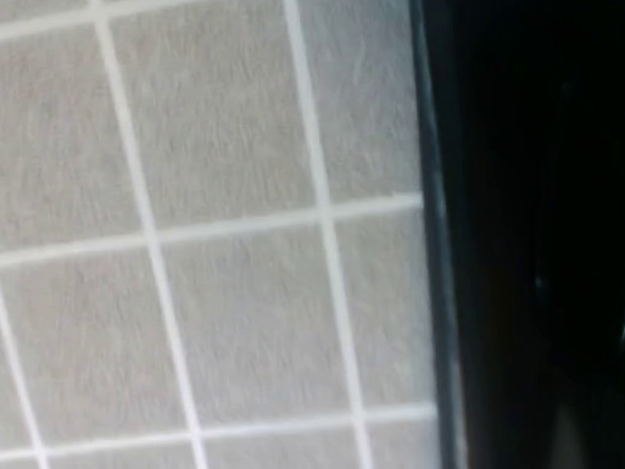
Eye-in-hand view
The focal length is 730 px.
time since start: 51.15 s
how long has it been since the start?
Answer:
51.15 s
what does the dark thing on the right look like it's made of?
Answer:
maybe glossy black plastic
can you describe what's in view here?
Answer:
a greyish-beige surface with a pattern of pale squares fills the left side, tilted a little. on the right there's a very dark, shiny-looking area with a straight edge running from top to bottom. the picture is a bit soft and there's not much else to see.
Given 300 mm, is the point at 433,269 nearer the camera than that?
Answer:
yes
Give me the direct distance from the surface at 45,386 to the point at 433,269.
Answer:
approx. 96 mm
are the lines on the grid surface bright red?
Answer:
no, they're white
